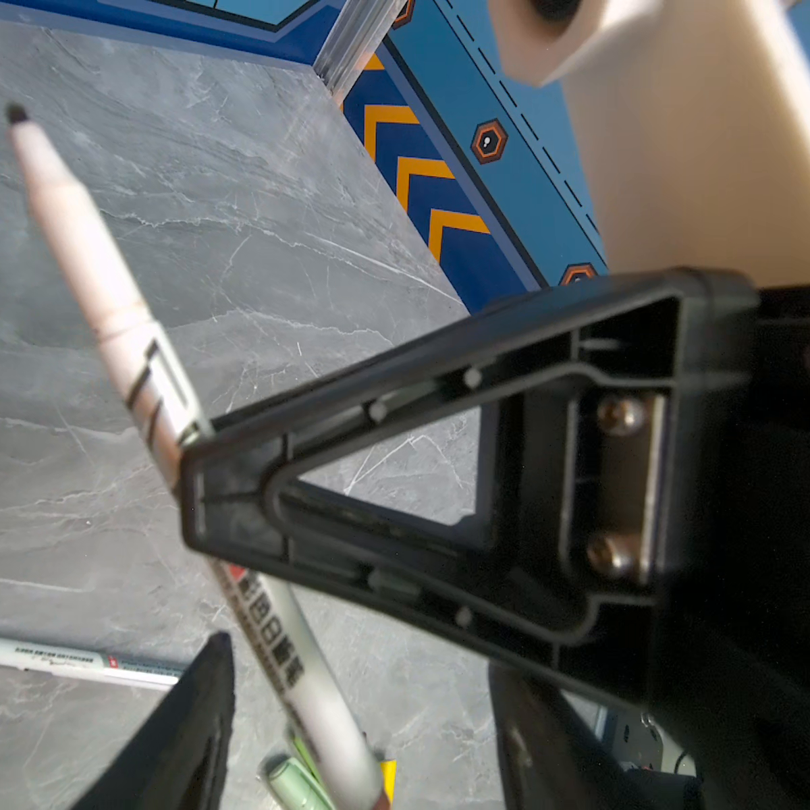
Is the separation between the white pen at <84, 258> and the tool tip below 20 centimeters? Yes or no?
Yes

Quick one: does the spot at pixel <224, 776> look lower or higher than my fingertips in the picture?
Lower

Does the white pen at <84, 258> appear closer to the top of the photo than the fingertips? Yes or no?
Yes

